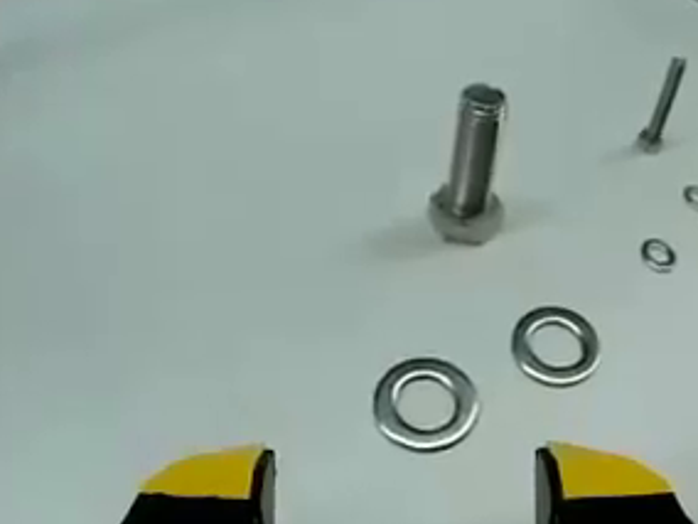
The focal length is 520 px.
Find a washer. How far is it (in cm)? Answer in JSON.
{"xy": [411, 372], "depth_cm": 18.7}
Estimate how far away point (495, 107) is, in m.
0.194
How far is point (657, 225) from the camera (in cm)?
24.7
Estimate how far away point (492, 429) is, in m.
0.171
